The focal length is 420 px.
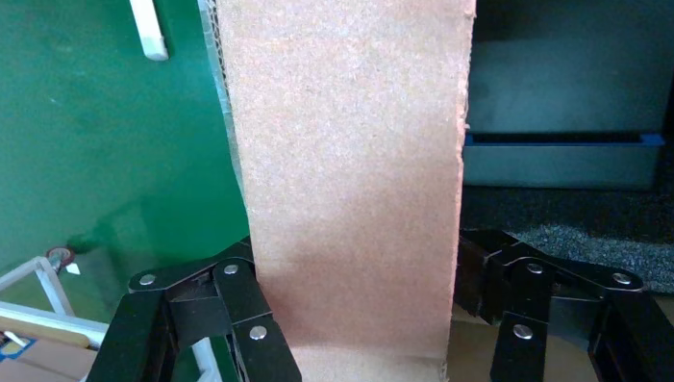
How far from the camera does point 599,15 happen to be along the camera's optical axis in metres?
0.31

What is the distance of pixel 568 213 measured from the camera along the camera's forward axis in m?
0.33

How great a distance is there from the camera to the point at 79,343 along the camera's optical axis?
1.00 metres

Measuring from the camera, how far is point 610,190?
34.7 cm

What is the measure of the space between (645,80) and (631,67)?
0.02m

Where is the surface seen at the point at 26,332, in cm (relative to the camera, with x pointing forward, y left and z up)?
(103.5, 77.5, -35.3)

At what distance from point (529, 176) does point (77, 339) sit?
1079mm

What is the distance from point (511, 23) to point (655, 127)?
0.484ft

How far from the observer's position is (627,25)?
313 mm

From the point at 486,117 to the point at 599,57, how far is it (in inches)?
3.78

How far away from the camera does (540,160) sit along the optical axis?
36.0cm

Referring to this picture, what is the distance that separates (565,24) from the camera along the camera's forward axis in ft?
1.06

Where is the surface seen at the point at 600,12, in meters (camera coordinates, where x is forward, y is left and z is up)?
(0.313, -0.199, 0.134)

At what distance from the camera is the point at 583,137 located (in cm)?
35.9

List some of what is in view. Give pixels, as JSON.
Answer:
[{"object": "small box", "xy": [351, 156]}]
